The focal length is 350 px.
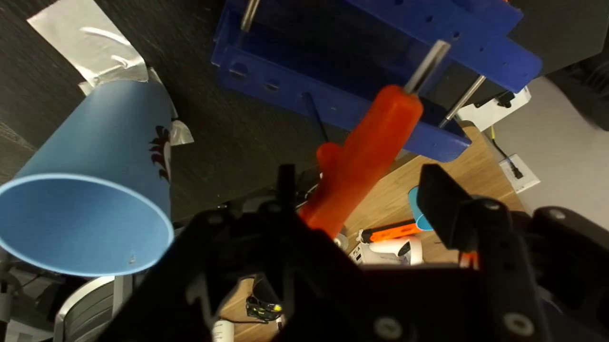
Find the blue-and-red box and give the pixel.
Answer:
(276, 78)

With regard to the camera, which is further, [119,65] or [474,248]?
[119,65]

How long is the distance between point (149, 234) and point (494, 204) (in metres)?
0.194

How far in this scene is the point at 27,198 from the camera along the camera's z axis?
0.200m

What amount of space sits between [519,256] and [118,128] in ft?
0.678

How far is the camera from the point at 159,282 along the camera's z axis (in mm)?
86

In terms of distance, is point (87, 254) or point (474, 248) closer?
point (474, 248)

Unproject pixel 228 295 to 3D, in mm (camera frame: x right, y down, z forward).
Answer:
(-25, 40, 114)

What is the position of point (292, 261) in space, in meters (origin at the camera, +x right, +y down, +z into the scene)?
(-0.004, 0.024, 0.095)

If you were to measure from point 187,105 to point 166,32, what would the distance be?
0.064 m

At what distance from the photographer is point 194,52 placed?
0.876 ft

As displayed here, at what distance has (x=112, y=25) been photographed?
0.242 metres

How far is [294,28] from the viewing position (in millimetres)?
259

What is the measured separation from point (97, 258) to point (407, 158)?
59.7 centimetres

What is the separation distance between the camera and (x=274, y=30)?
0.848 feet

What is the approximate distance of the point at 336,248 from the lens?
9.3 centimetres

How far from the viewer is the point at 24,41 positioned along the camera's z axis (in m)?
0.243

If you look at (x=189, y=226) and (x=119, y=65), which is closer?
(x=189, y=226)
